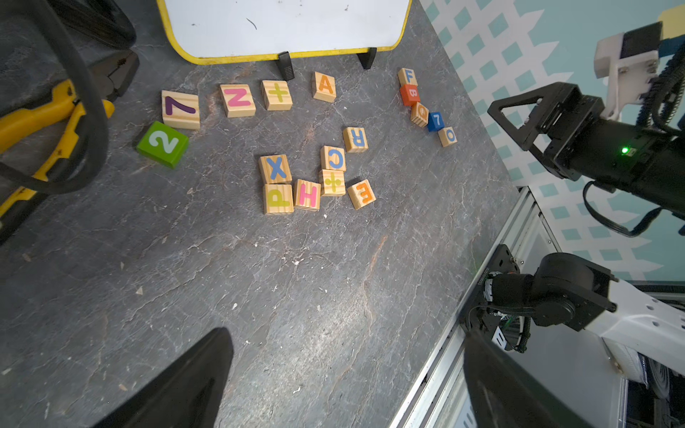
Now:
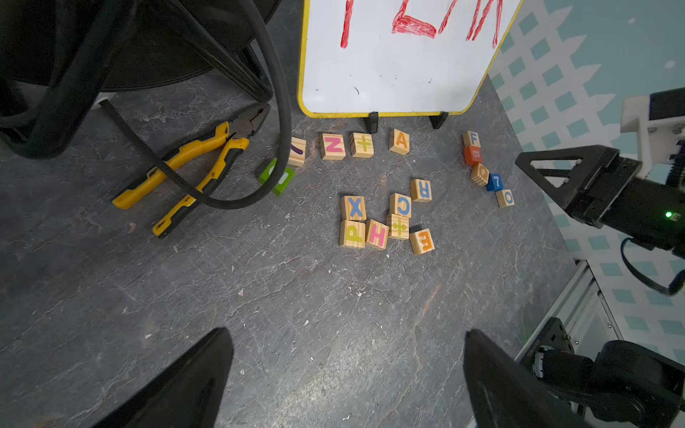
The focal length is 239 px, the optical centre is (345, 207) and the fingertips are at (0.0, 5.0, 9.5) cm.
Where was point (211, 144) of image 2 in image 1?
[49, 113]
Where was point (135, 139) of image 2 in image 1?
out of view
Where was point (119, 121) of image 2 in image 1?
out of view
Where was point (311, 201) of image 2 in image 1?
[220, 169]
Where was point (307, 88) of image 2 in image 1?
[178, 23]
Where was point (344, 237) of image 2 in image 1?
[266, 204]
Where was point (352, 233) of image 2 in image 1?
[276, 198]
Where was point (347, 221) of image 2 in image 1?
[268, 185]
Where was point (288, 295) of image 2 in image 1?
[206, 281]
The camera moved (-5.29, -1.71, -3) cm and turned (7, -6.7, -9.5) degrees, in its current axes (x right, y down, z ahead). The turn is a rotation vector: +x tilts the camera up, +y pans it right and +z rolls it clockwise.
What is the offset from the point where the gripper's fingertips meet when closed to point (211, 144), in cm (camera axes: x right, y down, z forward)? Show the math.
Same point in image 1: (49, 113)
Lens distortion: small
Corrected for the turn = (49, 113) rotated by (-7, 6.7, 9.5) degrees = (135, 116)
Disparity in x = 135 - 211 = -76 px
Pixels from centre = 135 - 345 = -210 px
Depth = (focal length * move right - pixels from centre * move ahead) / disparity = (239 * (-5.29) - (-210) * (-3)) / (-76) = (-1264.31 - 630) / (-76) = -1894.31 / (-76) = 24.9 cm
Right of the camera ≈ -14.0 cm
Down from the camera ≈ -6.2 cm
Offset = (right, down, depth) - fingertips = (-14.0, -6.2, 24.9) - (0.0, 5.0, 9.5) = (-14.0, -11.2, 15.4) cm
Between the fingers? no
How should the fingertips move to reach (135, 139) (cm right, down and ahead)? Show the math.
Same point in image 1: out of view, so can't triangulate
Depth ≈ 21.6 cm
Right of the camera ≈ -19.0 cm
Down from the camera ≈ -5.8 cm
Offset = (right, down, depth) - fingertips = (-19.0, -5.8, 21.6) - (0.0, 5.0, 9.5) = (-19.0, -10.8, 12.1) cm
Between the fingers? no
